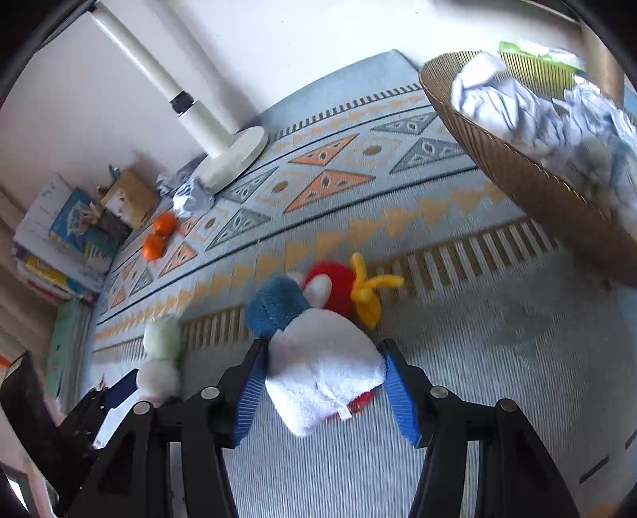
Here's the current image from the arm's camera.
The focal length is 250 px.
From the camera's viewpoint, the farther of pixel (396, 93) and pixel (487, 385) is pixel (396, 93).
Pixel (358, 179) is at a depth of 199 mm.
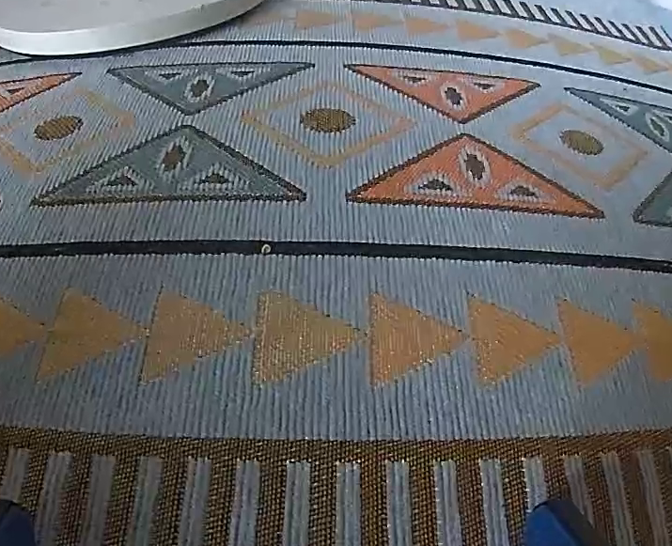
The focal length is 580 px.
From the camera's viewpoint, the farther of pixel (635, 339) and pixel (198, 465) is pixel (635, 339).
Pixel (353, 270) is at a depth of 162 mm.
